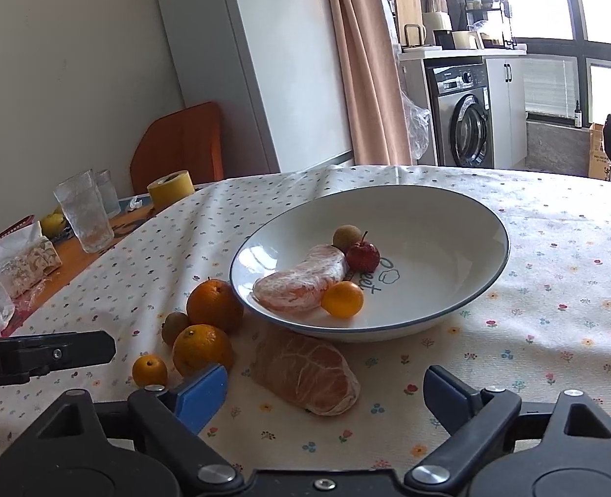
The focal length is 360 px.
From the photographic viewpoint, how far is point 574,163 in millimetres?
2009

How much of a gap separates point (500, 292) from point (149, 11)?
155.7cm

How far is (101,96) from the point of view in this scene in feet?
3.742

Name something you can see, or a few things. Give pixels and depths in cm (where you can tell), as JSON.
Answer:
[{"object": "peeled segment", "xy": [309, 379], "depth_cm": 18.7}, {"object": "plate", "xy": [485, 272]}]

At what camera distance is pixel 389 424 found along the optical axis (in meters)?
0.167

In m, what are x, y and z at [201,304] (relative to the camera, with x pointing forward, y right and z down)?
(0.250, -0.074, 0.039)

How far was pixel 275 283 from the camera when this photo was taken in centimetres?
24.5

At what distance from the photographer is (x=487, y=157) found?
188.3 centimetres

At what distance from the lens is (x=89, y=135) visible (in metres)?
1.152

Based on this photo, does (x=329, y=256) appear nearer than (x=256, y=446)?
No

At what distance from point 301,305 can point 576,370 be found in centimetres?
17.9

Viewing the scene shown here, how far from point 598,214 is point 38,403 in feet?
1.827

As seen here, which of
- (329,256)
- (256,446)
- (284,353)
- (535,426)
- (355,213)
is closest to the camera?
(535,426)

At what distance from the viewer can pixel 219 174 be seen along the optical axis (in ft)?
3.666

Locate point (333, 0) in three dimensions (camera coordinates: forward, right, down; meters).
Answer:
(1.035, 0.083, -0.853)

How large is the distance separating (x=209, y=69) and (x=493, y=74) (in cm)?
161.5

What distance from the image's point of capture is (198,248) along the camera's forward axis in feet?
1.286
